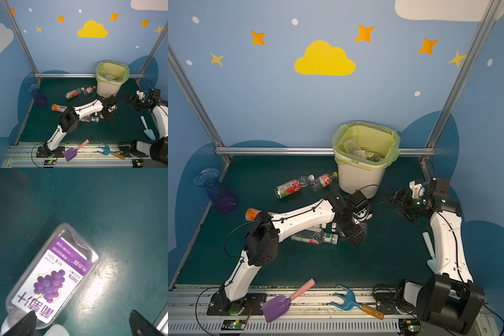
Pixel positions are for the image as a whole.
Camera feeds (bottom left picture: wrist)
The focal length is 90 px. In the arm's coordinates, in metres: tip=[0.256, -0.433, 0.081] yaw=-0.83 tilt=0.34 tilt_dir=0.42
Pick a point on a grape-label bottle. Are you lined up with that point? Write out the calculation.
Grape-label bottle: at (52, 275)
Spot straight below the gripper: (77, 284)
Offset right in the picture ~ -0.033 m
Offset up in the picture ~ 0.029 m
Picture right, in the arm's axes = (cos(yaw), sin(yaw)) = (cos(-0.83), sin(-0.83)) = (0.675, -0.738)
Picture up, in the arm's axes = (-sin(yaw), cos(yaw)) = (0.738, 0.675)
Move = offset right * picture right + offset up * picture up = -0.033 * (0.675, -0.738) + 0.029 * (0.738, 0.675) = (-0.001, 0.044) m
Target = tip + move = (0.256, -0.433) + (-0.001, 0.044) = (0.255, -0.389) m
Distance to move = sqrt((-0.001)**2 + 0.044**2) = 0.044 m
Lined up (within 0.02 m)? 0.044 >= 0.02, so no
